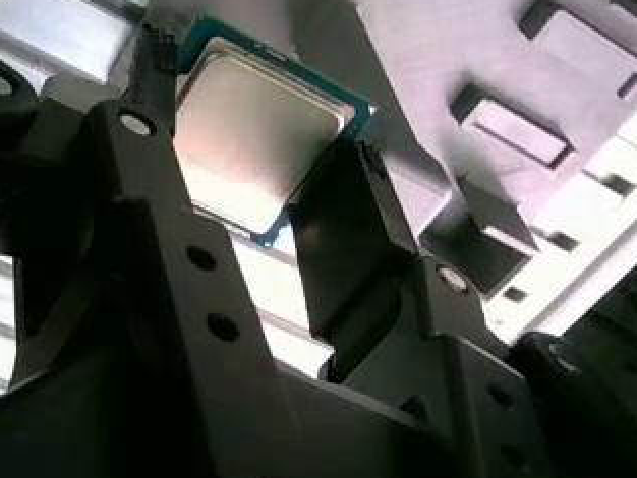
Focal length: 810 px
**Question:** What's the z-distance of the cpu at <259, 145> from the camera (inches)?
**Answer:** I'd say 5.8 in.

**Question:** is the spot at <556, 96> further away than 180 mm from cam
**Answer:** yep

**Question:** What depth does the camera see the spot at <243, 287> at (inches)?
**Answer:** About 3.5 in.

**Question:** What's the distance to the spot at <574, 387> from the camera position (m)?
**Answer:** 0.117 m from the camera.

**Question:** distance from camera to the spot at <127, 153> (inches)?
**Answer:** 3.9 in or so.

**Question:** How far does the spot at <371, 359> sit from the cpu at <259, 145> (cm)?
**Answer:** I get 4.7 cm.

